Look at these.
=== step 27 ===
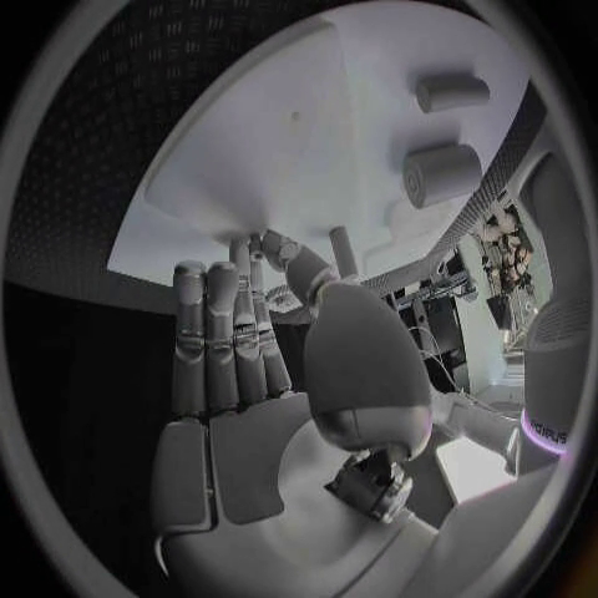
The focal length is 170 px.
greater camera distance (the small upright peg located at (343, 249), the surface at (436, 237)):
surface at (436, 237)
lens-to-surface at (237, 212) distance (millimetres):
100
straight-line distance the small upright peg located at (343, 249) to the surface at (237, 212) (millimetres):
85
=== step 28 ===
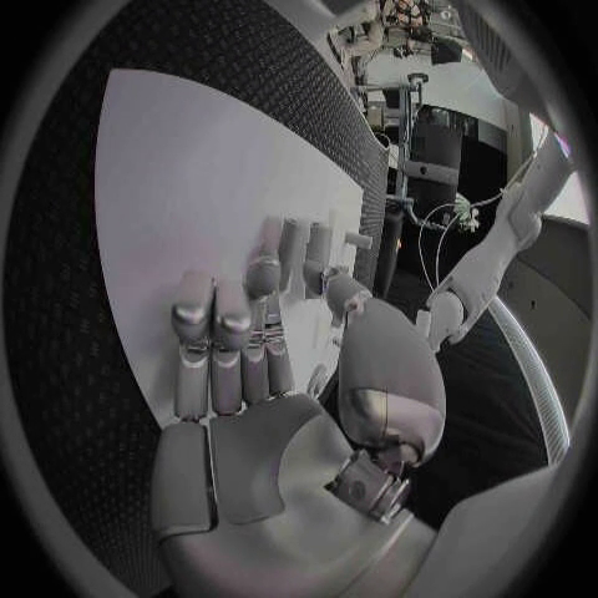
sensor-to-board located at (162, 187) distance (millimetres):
64
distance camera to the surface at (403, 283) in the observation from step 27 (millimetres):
551
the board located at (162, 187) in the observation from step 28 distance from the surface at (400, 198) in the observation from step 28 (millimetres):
1136
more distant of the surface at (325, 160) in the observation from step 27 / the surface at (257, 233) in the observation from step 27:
surface at (257, 233) in the observation from step 27
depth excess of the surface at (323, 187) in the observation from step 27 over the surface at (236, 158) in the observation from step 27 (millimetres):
34
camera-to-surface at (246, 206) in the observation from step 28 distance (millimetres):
110
